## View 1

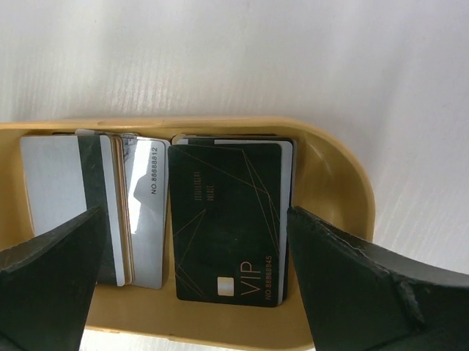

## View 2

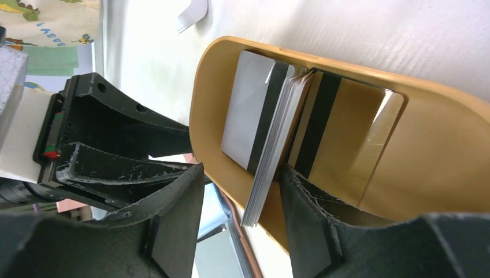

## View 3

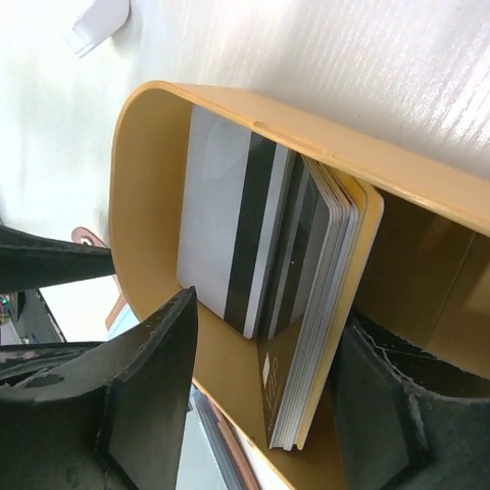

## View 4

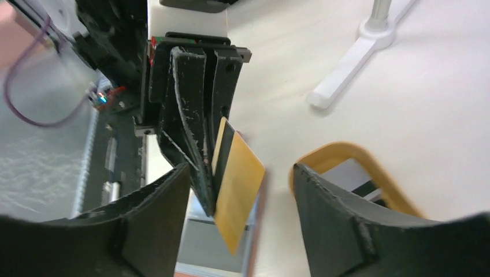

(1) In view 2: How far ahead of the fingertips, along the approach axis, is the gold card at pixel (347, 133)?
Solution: 1.0 centimeters
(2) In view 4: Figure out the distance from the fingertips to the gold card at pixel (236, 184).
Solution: 1.6 centimeters
